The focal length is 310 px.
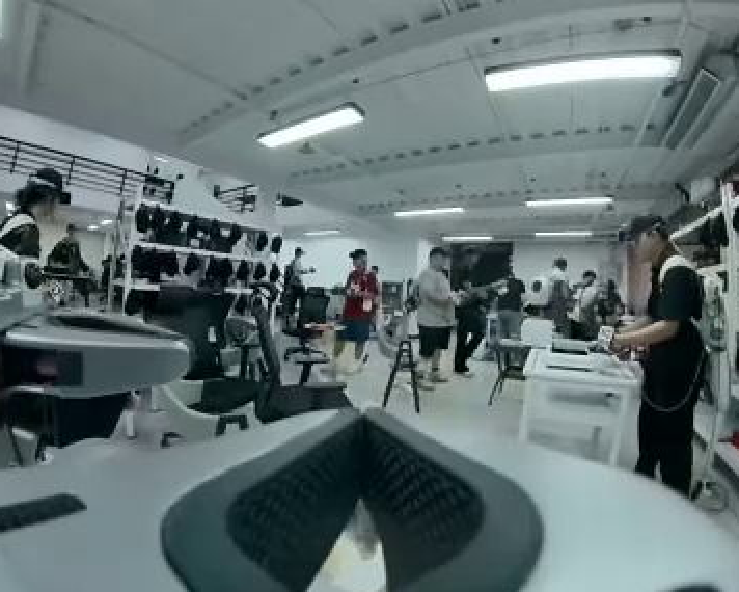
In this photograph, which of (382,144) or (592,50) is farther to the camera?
(382,144)

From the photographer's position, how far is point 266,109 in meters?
2.414

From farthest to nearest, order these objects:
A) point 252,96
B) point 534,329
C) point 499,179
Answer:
1. point 499,179
2. point 534,329
3. point 252,96

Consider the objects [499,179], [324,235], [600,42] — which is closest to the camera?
[600,42]

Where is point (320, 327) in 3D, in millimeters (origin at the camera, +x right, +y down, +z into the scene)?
(-583, 380, 3734)

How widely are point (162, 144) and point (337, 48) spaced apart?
277.5cm

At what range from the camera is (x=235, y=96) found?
247.8 cm

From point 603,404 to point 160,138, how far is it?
5.044 metres

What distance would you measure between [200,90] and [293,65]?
41.42 inches

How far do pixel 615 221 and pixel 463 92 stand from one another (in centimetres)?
381.1

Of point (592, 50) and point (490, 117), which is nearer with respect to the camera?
point (592, 50)

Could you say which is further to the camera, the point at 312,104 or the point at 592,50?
the point at 312,104

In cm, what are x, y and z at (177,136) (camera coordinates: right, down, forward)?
(-248.8, -200.7, 330.4)

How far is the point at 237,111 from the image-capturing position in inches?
102.09

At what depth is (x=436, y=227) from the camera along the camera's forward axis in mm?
4980

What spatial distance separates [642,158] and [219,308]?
530.5cm

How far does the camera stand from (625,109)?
6.886 ft

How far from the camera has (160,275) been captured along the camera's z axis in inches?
113.85

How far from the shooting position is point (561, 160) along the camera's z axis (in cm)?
346.5

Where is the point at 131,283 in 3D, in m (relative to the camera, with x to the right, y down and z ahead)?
(-2.300, -0.069, 2.593)

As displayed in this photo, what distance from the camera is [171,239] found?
2.975m

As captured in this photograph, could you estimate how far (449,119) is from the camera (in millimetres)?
2834

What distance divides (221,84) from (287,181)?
235.0cm
